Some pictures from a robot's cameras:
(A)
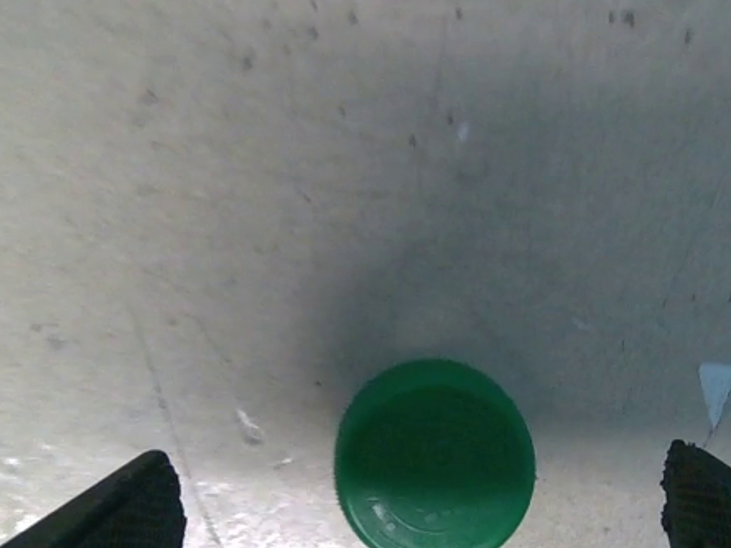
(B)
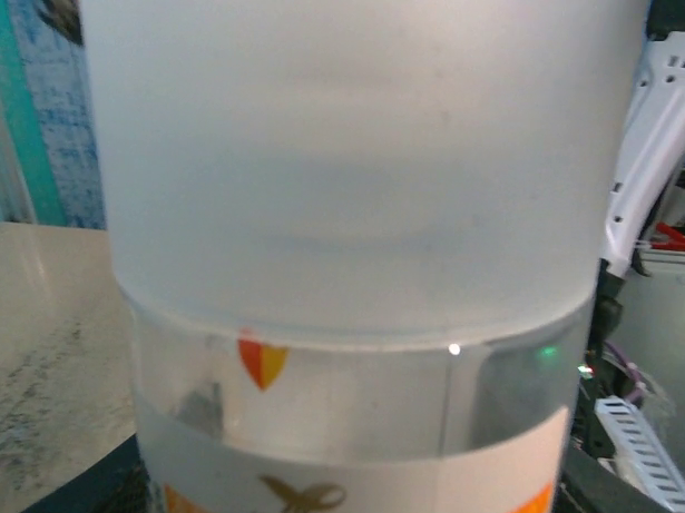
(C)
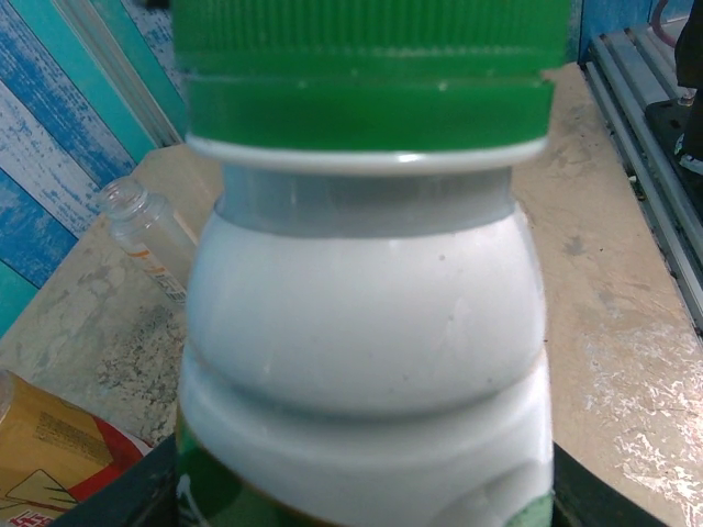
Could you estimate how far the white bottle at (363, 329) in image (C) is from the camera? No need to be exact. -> ~0.05 m
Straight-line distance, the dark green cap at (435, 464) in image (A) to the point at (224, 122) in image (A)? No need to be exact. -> ~0.08 m
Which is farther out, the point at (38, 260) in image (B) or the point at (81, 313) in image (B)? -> the point at (38, 260) in image (B)
